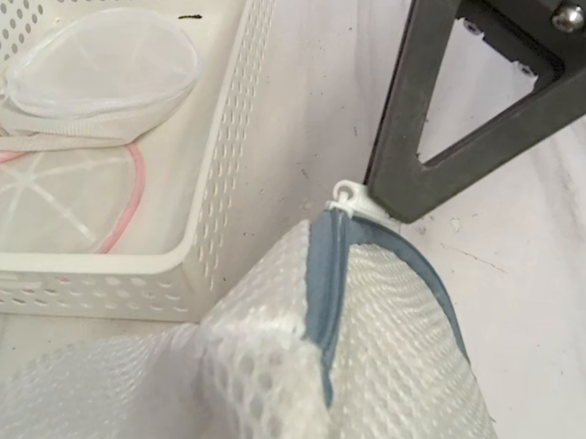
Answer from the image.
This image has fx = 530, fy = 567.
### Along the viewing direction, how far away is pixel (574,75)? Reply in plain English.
From the look of it, pixel (574,75) is 13.0 centimetres from the camera.

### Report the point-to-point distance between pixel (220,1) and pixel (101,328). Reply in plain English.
Straight-line distance, pixel (220,1) to pixel (101,328): 31.9 centimetres.

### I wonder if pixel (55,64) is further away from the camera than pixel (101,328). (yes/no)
Yes

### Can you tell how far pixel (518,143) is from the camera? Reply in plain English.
Looking through the camera, pixel (518,143) is about 13.8 centimetres away.

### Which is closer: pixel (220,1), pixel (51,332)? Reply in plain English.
For pixel (220,1) versus pixel (51,332), closer to the camera is pixel (51,332).

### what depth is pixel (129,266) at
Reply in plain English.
The distance between the lens and pixel (129,266) is 27.0 centimetres.

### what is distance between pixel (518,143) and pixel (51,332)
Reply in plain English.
The vector from pixel (518,143) to pixel (51,332) has a length of 31.5 centimetres.

